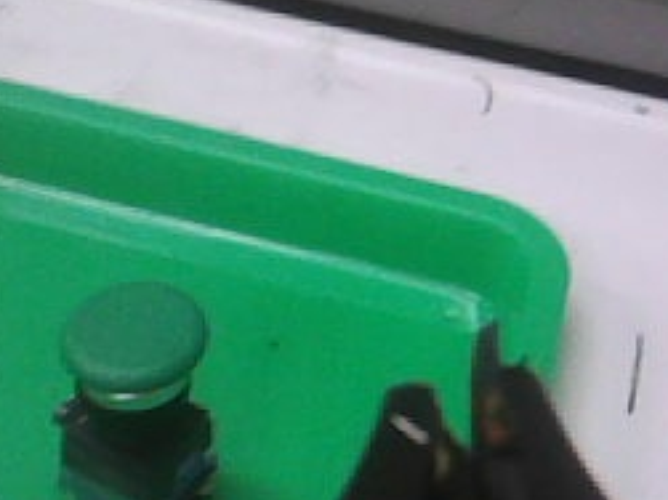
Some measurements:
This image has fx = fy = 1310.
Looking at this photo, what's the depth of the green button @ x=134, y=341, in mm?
Estimated at 346 mm.
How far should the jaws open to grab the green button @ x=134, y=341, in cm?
Approximately 3.6 cm.
